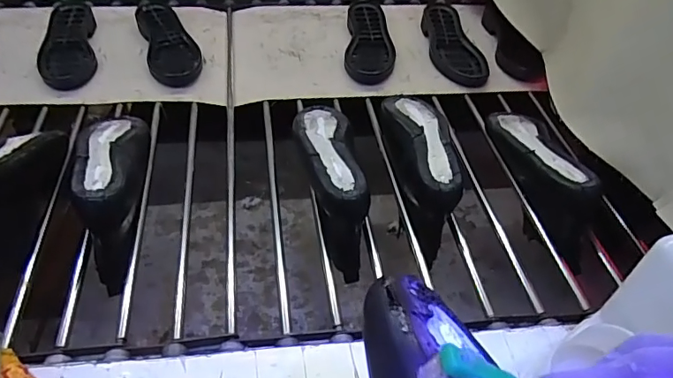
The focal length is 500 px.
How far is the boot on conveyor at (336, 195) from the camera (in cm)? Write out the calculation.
Edge pixels: (306, 108), (356, 282)
Real span ≈ 25.1 cm
Span in the image = √((356 − 306)² + (282 − 108)²) = 181 px
Depth = focal length × real span / span in the image = 500 × 25.1 / 181 = 69.3 cm
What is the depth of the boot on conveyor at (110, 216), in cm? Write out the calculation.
Edge pixels: (134, 116), (109, 296)
Real span ≈ 23.3 cm
Span in the image = √((134 − 109)² + (296 − 116)²) = 182 px
Depth = focal length × real span / span in the image = 500 × 23.3 / 182 = 64.0 cm
